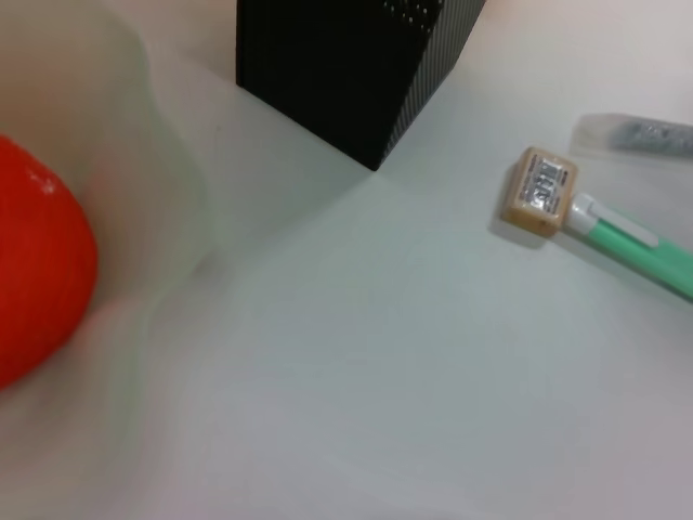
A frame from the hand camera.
closer to camera (point x=21, y=416 vs the eraser @ x=540, y=193)	point x=21, y=416
point x=535, y=244 distance from lens	0.272 m
distance from camera to point x=445, y=388	0.241 m
point x=328, y=390 or point x=543, y=157 in front	point x=328, y=390
measured depth of point x=352, y=187	0.270 m
depth of point x=655, y=348	0.260 m
